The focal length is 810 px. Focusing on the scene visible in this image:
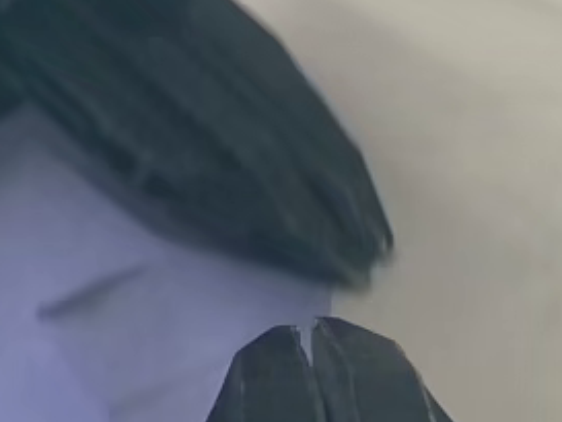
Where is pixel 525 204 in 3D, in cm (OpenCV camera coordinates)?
(4.4, -0.1, 14.9)

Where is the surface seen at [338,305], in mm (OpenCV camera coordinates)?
(10, 16, 135)

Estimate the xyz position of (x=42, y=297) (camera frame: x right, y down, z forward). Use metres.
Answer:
(-0.040, 0.015, 0.133)

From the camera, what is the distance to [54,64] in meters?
0.122

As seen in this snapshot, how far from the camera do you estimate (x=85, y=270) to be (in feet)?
0.445

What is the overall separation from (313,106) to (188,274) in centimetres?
3.4

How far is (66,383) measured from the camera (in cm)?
11.3

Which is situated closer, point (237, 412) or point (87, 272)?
point (237, 412)

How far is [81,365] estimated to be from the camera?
11.5 cm

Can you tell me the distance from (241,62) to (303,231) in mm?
28

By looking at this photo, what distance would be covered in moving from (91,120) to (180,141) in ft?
0.046

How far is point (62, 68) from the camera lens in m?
0.122

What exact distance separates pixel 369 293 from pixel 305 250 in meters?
0.020

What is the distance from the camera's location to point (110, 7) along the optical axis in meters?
0.124

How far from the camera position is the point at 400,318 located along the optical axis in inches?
5.23

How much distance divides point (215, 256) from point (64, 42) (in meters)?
0.042

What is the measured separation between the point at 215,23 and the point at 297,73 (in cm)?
1.5

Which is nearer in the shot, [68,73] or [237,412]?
[237,412]

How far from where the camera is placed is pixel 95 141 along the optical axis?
124 millimetres

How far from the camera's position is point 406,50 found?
7.18 inches
